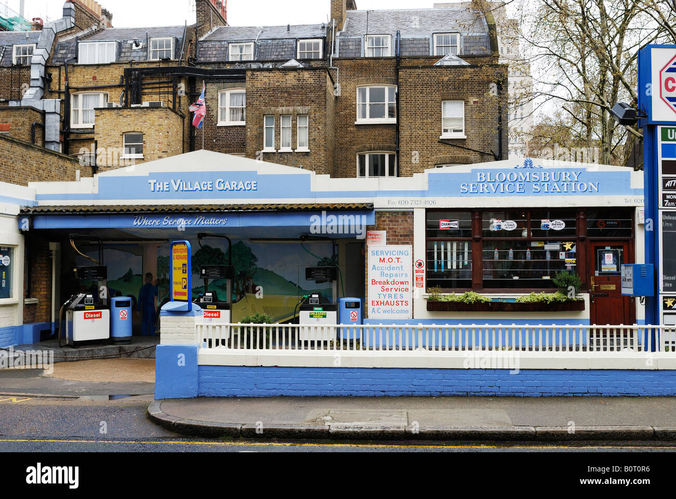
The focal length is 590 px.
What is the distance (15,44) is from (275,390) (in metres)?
30.1

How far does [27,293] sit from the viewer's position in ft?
49.6

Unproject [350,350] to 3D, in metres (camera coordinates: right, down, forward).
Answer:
(0.20, 1.58, 9.14)

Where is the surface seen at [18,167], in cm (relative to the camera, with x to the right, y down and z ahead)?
(-945, -244, 1733)

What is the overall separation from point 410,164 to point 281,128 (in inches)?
224

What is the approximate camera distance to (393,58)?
2659 centimetres

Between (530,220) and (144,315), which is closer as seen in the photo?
(530,220)

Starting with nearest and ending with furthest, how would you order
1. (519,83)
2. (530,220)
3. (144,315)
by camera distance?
(530,220) < (144,315) < (519,83)

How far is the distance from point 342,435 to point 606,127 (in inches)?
702

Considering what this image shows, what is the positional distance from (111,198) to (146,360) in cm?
428

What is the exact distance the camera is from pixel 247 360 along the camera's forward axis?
912 cm

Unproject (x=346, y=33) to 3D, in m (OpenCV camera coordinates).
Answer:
(0.40, -10.69, 28.97)

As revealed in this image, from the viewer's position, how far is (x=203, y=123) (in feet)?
87.7

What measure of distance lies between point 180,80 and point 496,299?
19594mm

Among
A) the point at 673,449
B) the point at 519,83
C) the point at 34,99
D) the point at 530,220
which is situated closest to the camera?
the point at 673,449

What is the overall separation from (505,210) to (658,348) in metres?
5.75

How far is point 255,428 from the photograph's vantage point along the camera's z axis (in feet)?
24.5

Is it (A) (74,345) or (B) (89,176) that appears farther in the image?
(B) (89,176)

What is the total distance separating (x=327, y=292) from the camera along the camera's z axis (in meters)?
15.9

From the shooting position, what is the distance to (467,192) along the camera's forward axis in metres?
14.0

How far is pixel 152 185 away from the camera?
15031 millimetres

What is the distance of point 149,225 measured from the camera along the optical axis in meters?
14.1
